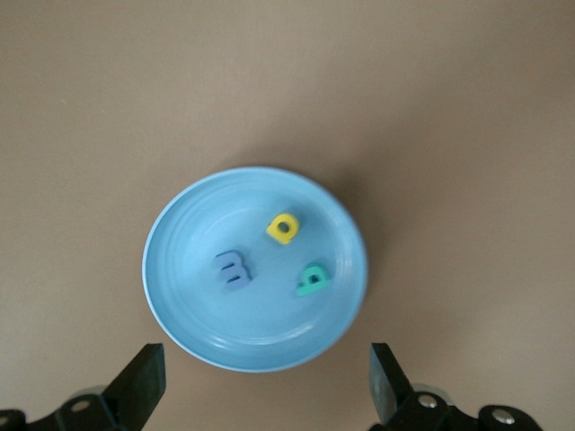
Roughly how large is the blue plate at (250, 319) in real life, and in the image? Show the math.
Actual size ≈ 19.8 cm
Opposite edges: (143, 269), (367, 269)
Apparent size = 367 − 143 = 224 px
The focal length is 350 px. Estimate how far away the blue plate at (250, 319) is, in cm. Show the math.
Depth = focal length × actual size / apparent size = 350 × 19.8 / 224 = 30.9 cm
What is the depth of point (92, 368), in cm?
35.3
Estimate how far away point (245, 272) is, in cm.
32.3
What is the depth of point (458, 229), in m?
0.334
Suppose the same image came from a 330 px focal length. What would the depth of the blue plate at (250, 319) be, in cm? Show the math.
Depth = focal length × actual size / apparent size = 330 × 19.8 / 224 = 29.2 cm
